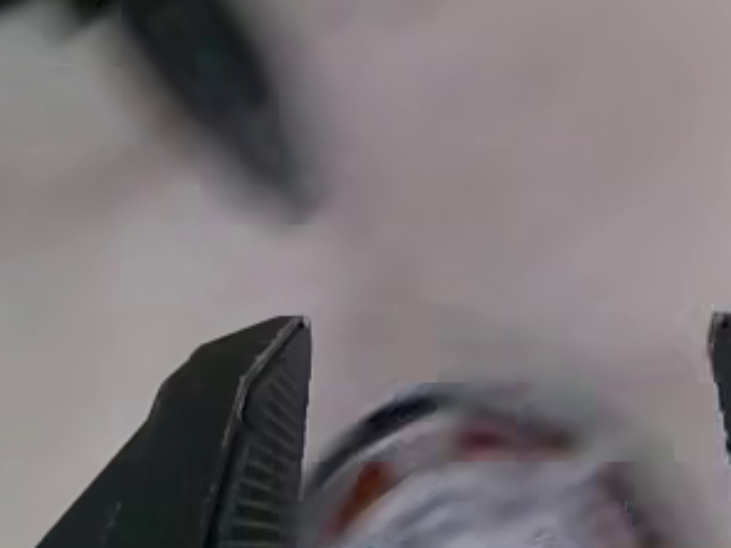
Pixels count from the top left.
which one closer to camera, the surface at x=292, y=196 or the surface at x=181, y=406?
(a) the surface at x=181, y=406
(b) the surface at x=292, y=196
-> a
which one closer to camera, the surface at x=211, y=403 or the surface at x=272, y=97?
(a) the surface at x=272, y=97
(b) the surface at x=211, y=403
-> b
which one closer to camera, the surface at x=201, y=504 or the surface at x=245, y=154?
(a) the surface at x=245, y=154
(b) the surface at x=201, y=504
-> b
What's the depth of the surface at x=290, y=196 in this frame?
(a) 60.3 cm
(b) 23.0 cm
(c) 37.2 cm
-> b
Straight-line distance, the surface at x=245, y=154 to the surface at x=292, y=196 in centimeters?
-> 1.9 cm
